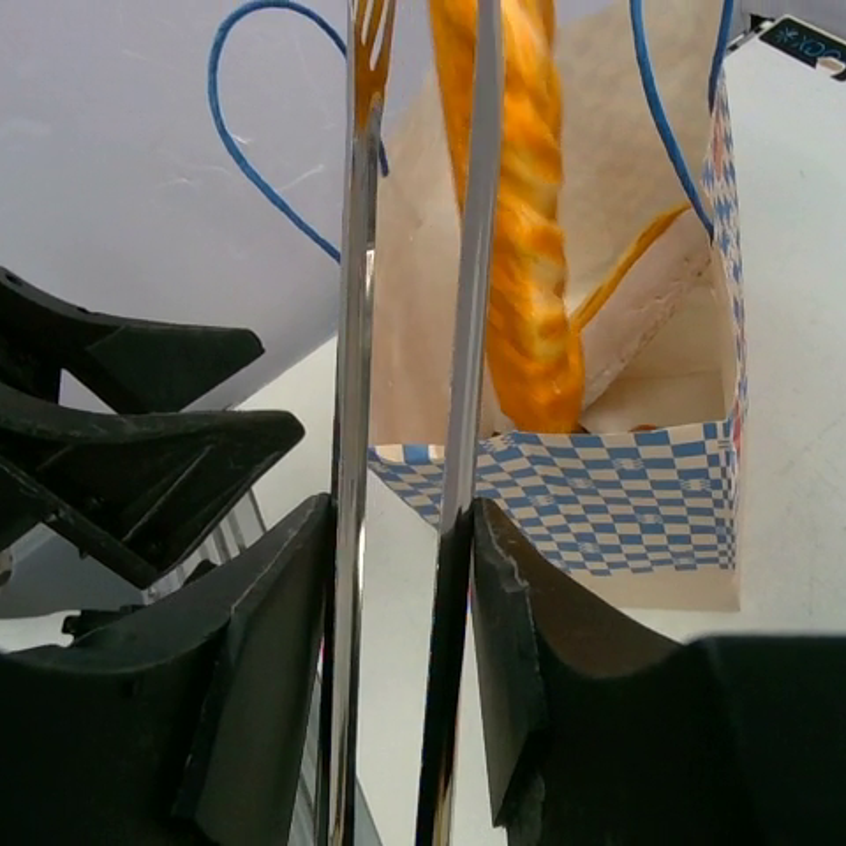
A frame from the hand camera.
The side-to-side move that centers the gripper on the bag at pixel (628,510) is 9.9 centimeters right.
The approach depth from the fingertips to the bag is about 9.6 centimeters.
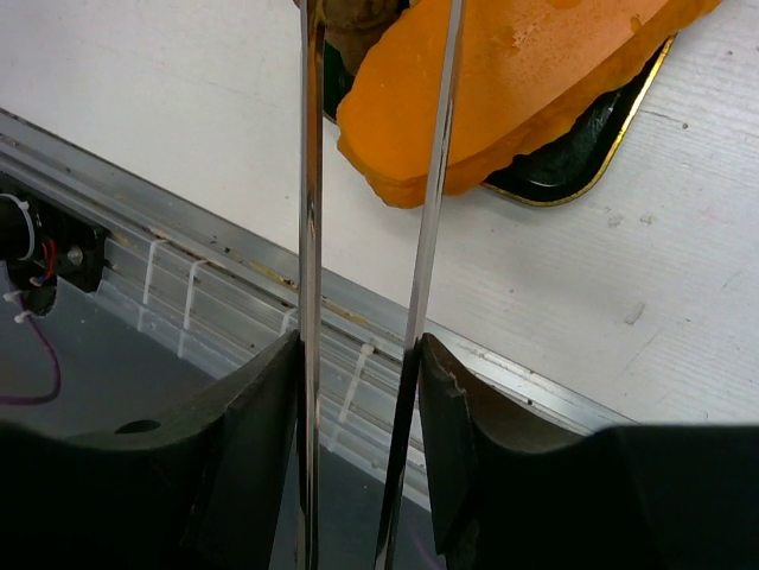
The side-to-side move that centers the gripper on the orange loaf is 7.3 centimeters right.
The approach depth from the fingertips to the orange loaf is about 11.9 centimeters.
